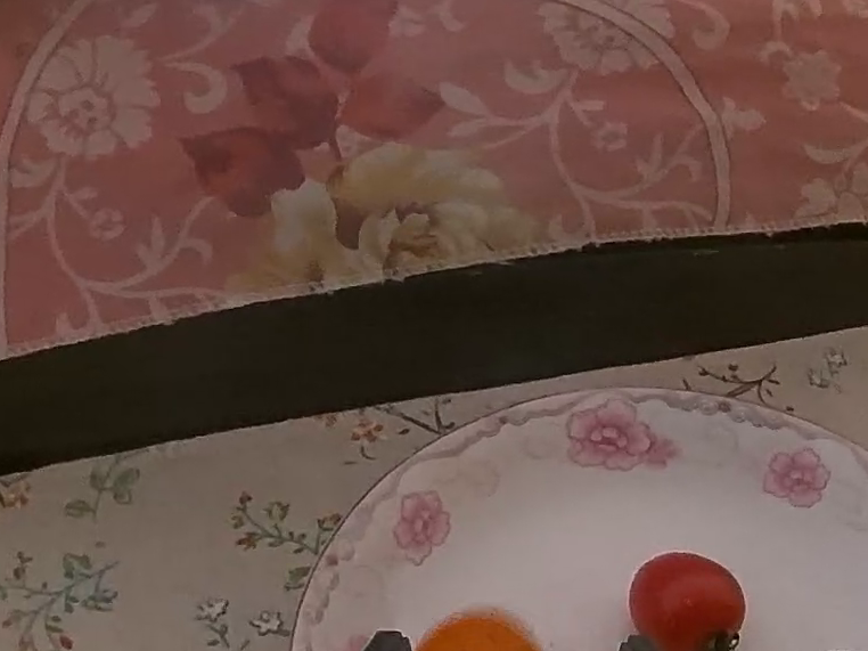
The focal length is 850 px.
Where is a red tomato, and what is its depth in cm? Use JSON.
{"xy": [684, 601], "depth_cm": 17.8}
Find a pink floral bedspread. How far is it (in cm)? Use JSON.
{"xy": [165, 127], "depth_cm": 19.7}
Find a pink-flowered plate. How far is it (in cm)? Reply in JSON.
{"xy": [532, 513], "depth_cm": 21.2}
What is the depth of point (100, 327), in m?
0.21
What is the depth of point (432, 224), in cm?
22.5
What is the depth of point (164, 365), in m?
0.23
